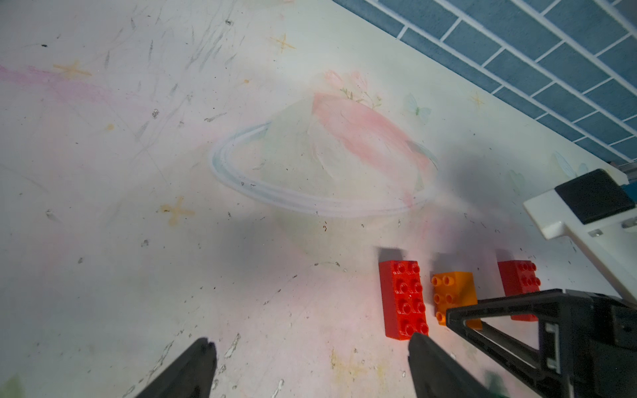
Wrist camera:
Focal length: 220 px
[request] With columns numbered from the left edge, is the column shift that would bring the orange lego at (454, 289) to the centre positive or negative?
[reply] negative
[request] If each half of the frame held a separate inventory, which half's inventory, right or left, would be missing the orange lego at (454, 289)?
[reply] left
[request] If the gripper's shell got scuffed by the red lego brick at (401, 288), which side, right or left in the camera's view, would the scuff least likely be on?
[reply] left
